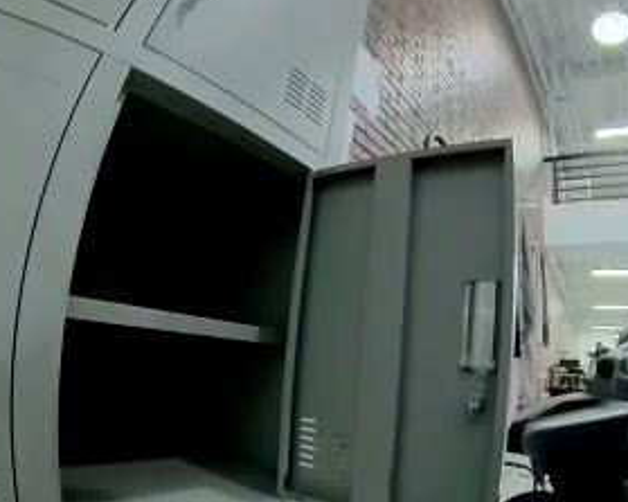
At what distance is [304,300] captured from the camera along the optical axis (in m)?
0.444

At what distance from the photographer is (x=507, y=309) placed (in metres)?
0.282

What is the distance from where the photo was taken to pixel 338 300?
0.411 metres

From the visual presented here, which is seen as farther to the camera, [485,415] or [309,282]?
[309,282]

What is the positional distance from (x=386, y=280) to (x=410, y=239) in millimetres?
54

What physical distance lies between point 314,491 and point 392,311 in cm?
24.7

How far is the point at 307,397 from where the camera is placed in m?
0.397

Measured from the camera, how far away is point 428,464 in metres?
0.280

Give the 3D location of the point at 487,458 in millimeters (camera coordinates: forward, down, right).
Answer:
(244, 187, 156)

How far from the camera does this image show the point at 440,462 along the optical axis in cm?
27.4

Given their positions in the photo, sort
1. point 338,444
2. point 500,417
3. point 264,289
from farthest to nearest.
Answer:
point 264,289, point 338,444, point 500,417

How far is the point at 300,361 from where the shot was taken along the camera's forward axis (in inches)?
16.54

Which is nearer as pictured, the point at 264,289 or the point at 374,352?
the point at 374,352

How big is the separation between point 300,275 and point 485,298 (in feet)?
0.779

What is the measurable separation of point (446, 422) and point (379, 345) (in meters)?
0.112

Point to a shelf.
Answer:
(169, 318)

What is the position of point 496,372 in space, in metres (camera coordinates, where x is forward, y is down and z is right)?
(0.269, 0.107, 0.168)

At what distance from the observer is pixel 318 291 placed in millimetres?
434
